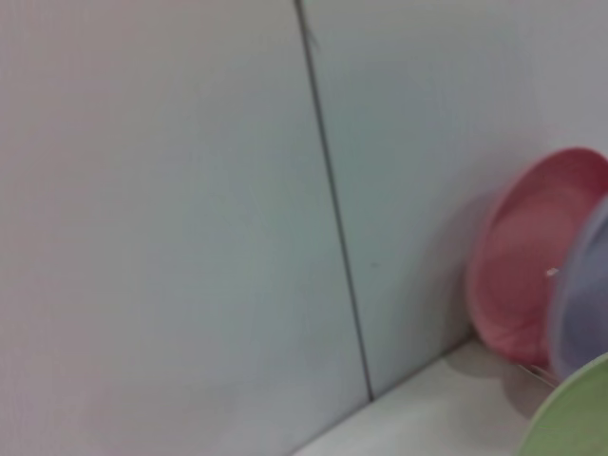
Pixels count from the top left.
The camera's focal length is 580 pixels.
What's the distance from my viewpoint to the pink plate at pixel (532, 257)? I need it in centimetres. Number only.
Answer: 53.2
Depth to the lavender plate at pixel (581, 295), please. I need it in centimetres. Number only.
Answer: 44.0
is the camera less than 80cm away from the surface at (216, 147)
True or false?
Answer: True.
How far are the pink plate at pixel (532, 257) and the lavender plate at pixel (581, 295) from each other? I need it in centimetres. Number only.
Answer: 9.5
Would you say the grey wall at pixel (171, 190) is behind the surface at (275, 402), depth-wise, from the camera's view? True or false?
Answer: False.
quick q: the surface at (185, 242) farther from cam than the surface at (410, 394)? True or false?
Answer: False.
